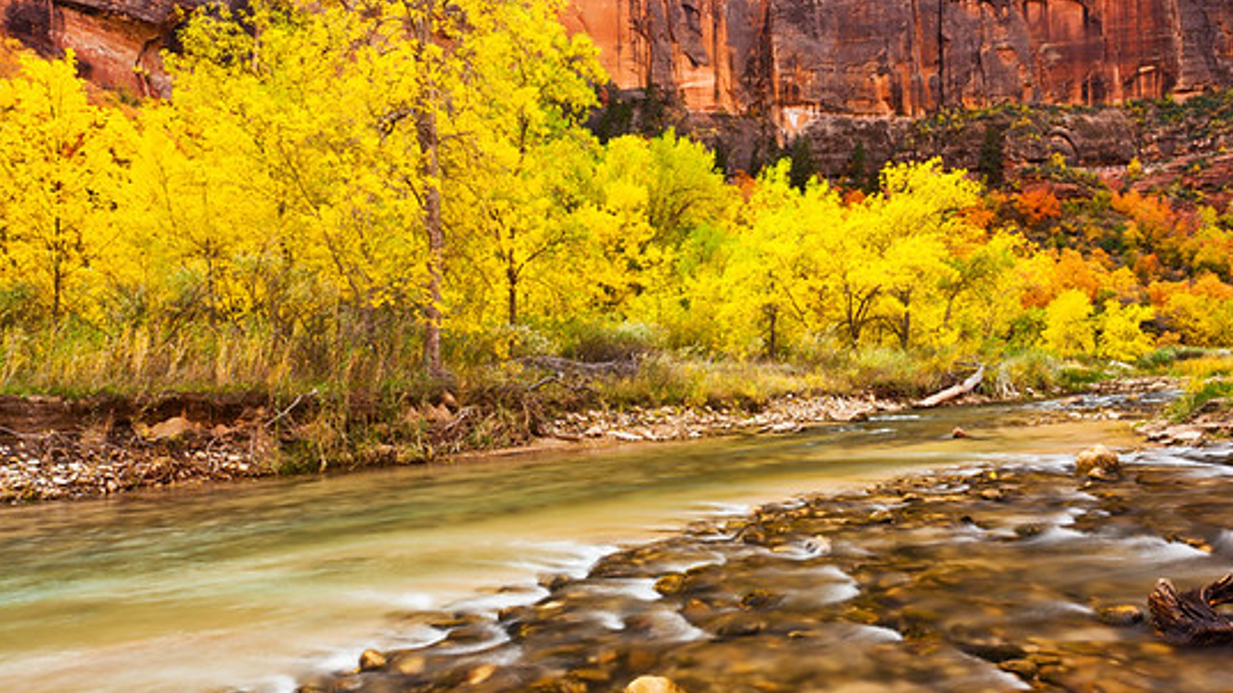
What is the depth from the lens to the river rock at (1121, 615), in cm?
301.6
